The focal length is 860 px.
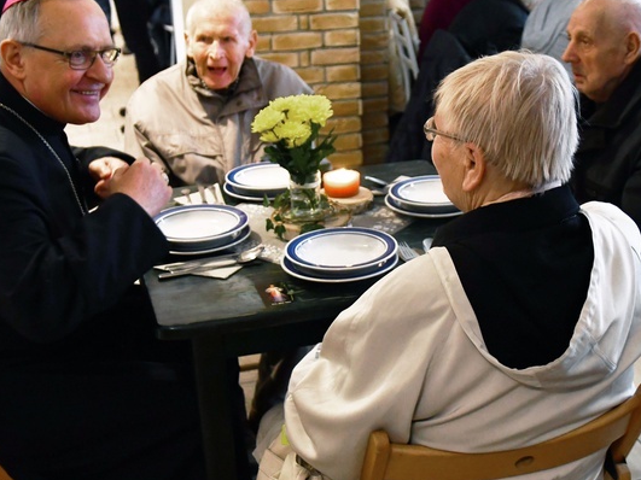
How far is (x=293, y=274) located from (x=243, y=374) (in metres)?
1.24

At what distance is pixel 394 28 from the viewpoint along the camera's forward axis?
4.18m

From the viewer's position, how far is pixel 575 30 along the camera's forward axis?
2.33 metres

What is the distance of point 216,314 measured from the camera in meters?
1.65

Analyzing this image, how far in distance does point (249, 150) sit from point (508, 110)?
152cm

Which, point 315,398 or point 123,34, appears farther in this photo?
point 123,34

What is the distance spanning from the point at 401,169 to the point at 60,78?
1.02 metres

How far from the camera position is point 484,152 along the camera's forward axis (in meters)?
1.38

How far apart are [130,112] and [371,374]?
5.38 ft

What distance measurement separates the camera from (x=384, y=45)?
4.20 metres

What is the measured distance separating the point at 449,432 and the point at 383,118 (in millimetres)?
3113

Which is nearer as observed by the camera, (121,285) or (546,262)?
(546,262)

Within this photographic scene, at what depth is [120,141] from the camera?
213 inches

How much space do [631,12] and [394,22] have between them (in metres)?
2.03

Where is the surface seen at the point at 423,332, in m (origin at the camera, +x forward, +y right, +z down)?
(1.31, 0.16, 0.14)

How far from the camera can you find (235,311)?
1.65 m

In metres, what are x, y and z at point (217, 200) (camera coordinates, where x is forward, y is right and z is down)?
(2.30, -0.27, -0.10)

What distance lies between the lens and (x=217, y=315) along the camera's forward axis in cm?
164

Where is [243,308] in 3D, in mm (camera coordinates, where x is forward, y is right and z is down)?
(1671, -151, 133)

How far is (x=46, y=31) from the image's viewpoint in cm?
180

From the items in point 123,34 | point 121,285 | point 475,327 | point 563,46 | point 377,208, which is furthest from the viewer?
point 123,34

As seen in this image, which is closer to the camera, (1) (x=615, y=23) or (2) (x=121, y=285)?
(2) (x=121, y=285)

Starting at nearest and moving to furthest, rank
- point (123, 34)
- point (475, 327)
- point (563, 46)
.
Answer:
point (475, 327) < point (563, 46) < point (123, 34)
